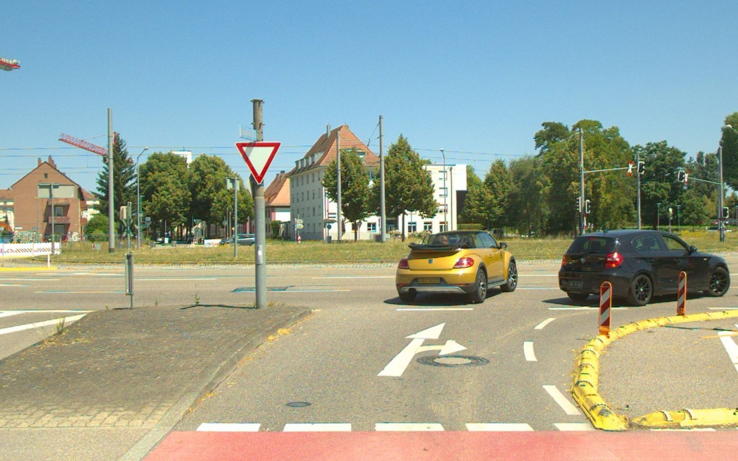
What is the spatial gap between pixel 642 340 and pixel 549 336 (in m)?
1.27

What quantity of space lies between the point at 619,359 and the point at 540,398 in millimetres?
2459

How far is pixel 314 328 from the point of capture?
40.6 ft

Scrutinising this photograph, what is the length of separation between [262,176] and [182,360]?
6.46 m

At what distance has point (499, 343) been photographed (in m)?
10.6

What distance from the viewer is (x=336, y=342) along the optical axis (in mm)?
10787

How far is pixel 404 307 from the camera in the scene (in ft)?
51.4

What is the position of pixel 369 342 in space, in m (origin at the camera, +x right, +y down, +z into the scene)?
(0.01, 1.43, 10.77)

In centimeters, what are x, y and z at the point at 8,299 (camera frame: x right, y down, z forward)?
(-889, 161, 1972)

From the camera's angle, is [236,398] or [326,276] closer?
[236,398]

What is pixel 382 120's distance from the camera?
5503cm

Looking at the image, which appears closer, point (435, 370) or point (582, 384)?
point (582, 384)

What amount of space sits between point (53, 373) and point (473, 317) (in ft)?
24.2

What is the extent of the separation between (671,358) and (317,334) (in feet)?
16.0

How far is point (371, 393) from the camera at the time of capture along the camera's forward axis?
753 cm

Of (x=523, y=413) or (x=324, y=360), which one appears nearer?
(x=523, y=413)

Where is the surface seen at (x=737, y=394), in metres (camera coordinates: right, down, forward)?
(3.38, 1.43, 7.30)

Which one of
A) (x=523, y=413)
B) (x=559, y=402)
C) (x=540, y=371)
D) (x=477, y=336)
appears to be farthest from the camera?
(x=477, y=336)

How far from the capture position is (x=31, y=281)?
84.8ft

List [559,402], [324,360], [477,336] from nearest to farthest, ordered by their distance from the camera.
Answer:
[559,402] → [324,360] → [477,336]

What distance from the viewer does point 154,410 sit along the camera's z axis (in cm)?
659

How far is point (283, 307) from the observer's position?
14.5 metres

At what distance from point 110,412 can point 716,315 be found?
1040 centimetres
